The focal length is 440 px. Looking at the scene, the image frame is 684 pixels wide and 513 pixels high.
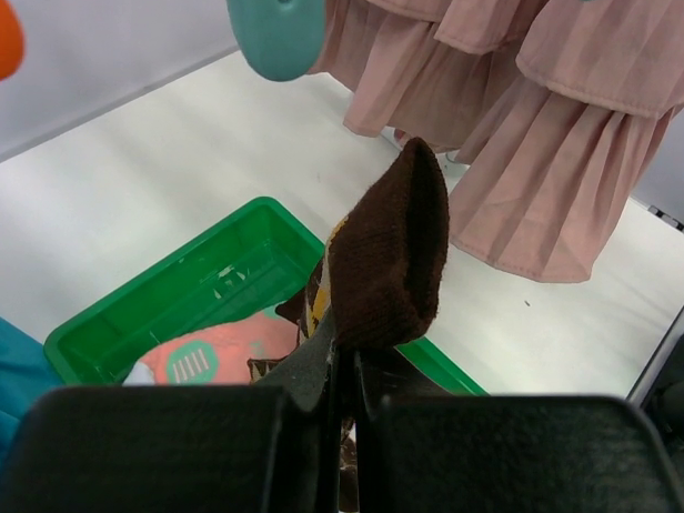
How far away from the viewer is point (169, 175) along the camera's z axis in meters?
0.55

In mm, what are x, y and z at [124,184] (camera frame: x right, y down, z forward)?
(-266, -88, 535)

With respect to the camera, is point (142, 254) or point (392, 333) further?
point (142, 254)

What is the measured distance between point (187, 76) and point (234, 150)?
17.2 centimetres

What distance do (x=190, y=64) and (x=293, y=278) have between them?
41.3 cm

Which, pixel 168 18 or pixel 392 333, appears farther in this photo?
pixel 168 18

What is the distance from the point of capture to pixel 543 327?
46.7cm

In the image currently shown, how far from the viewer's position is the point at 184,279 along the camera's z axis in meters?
0.44

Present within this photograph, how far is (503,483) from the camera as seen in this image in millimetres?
30

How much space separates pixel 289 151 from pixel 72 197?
268 millimetres

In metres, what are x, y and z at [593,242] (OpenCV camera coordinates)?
(0.160, -0.009, 0.272)

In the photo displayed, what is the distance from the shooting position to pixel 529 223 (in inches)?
10.86

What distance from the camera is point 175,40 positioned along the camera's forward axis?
25.23 inches

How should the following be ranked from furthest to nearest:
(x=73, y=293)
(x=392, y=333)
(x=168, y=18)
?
(x=168, y=18) > (x=73, y=293) > (x=392, y=333)

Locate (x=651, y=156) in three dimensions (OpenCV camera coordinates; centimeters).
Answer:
(19.0, -6.2, 26.1)

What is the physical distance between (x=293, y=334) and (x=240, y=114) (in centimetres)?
34.8

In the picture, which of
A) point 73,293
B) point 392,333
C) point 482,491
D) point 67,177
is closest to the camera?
point 482,491

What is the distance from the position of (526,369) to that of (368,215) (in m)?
0.39

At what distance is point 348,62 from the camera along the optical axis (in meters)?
0.43

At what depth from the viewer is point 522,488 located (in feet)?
0.10

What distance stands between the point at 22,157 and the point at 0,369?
28.3 centimetres

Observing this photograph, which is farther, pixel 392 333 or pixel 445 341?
pixel 445 341

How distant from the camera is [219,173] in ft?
1.81
